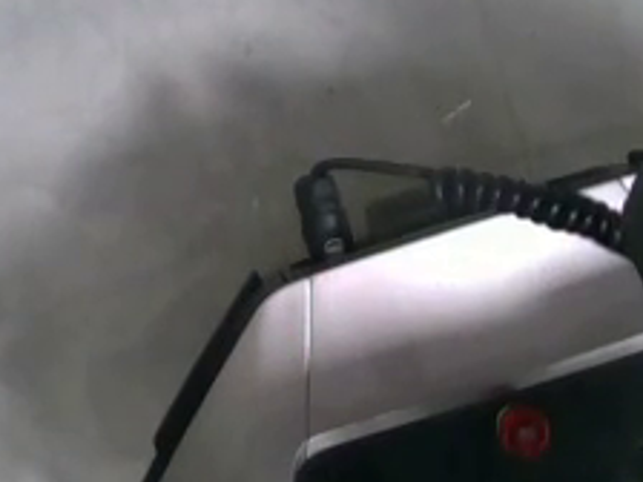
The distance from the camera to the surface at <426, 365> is 525 millimetres.
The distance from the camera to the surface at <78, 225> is 731 millimetres.
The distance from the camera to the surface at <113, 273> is 742 millimetres.
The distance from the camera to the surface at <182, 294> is 751 millimetres.
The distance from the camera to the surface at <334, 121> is 744 millimetres.
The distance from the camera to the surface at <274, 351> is 519 millimetres.
